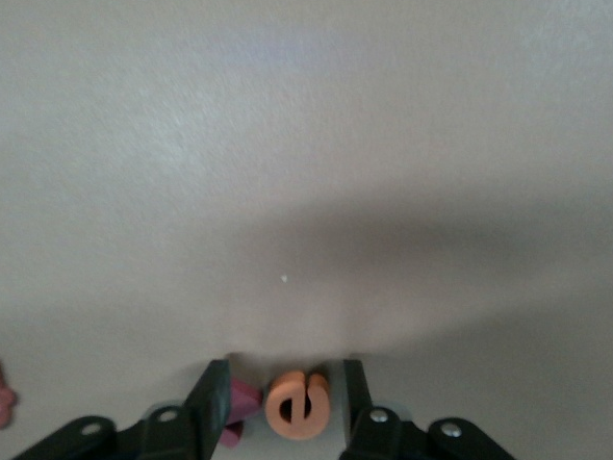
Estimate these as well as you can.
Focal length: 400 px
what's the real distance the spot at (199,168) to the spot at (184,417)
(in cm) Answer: approximately 8.8 cm
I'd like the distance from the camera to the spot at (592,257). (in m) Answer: approximately 0.151 m
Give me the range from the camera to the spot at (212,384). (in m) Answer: approximately 0.137 m
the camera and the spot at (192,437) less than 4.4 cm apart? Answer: nope
